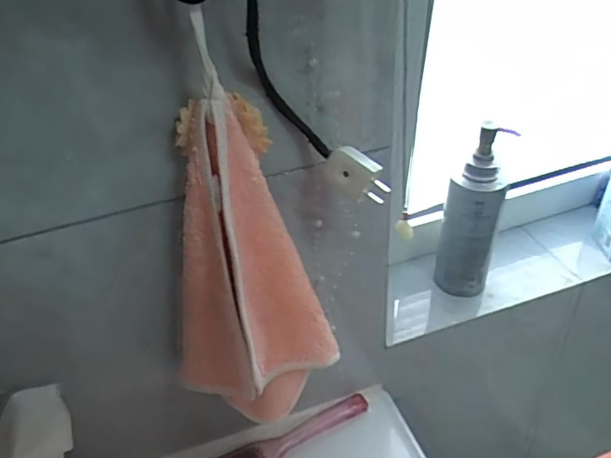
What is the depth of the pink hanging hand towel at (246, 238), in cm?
43.2
